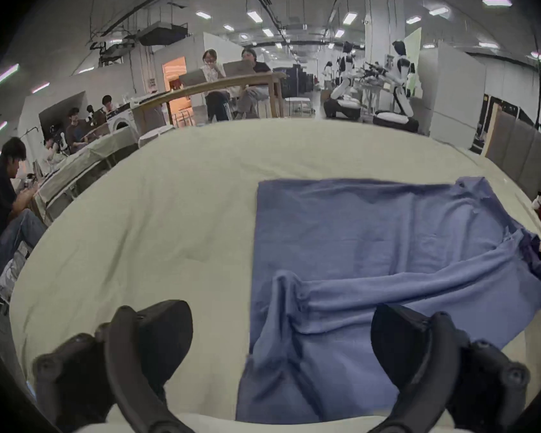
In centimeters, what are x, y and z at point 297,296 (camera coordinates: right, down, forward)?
(2.5, 7.5, 15.9)

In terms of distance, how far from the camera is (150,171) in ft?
1.451

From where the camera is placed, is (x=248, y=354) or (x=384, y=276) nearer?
(x=248, y=354)

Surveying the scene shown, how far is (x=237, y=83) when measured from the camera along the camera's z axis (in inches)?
51.29

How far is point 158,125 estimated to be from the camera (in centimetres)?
197.8

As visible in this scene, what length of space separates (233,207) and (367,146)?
43.3 centimetres

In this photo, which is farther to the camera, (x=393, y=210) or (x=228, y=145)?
(x=228, y=145)

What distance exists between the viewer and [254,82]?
131.1 cm

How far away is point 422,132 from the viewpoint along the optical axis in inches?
82.71

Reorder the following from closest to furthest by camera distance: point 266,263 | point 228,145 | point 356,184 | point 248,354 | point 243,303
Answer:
point 248,354, point 243,303, point 266,263, point 356,184, point 228,145

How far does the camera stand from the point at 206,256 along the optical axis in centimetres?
20.7

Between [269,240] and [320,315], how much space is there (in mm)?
105

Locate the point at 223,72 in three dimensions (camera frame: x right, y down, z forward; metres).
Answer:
(-0.524, -1.530, 1.512)

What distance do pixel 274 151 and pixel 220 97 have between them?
2.166 m

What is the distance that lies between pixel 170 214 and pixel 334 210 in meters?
0.259

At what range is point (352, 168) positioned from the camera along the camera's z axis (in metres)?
0.352

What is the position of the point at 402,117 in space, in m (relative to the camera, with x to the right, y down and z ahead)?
(1.889, -1.452, 1.926)

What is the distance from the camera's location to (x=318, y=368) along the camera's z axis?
0.357 ft

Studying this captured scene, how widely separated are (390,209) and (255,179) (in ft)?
0.784

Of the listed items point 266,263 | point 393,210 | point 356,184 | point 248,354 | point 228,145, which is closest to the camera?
point 248,354

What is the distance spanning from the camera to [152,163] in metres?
0.498

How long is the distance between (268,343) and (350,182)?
26.9cm
